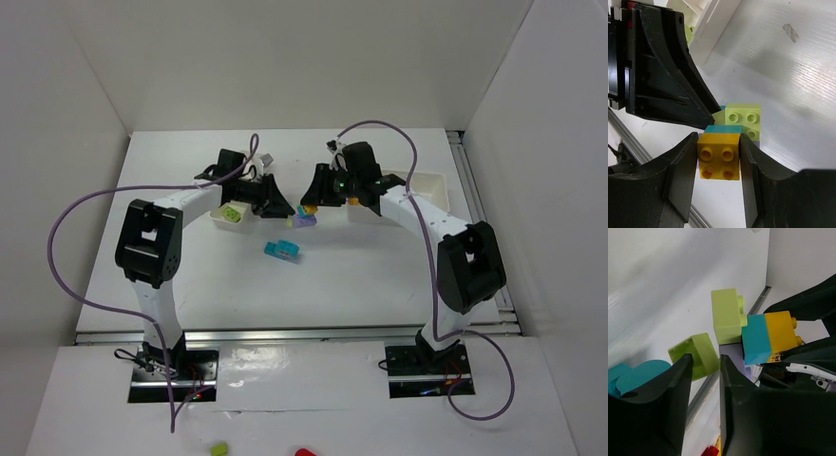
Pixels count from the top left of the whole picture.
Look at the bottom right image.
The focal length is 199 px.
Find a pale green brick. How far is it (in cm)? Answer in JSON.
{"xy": [727, 315], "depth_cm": 13.9}
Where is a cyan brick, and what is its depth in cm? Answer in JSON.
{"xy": [755, 340], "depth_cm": 14.5}
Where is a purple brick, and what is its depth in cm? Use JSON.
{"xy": [733, 354], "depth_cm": 15.5}
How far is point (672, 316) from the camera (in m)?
0.282
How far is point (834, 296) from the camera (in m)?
0.155
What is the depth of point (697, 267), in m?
0.303
